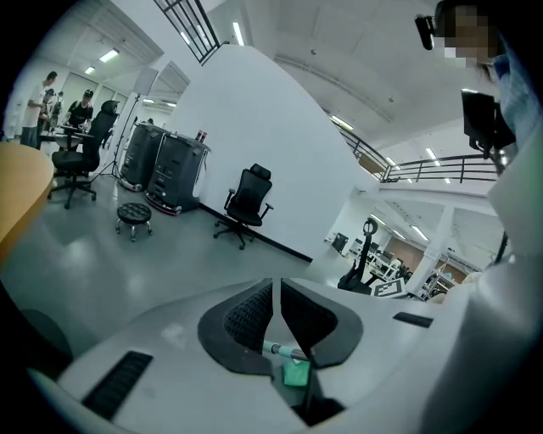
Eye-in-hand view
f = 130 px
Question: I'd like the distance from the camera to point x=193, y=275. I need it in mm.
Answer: 934

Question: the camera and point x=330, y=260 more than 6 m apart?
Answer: no

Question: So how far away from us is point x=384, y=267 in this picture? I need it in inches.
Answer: 189.5

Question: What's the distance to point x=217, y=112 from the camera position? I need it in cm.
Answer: 179.4

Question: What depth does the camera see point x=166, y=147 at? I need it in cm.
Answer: 129.7

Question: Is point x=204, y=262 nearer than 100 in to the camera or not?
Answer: yes

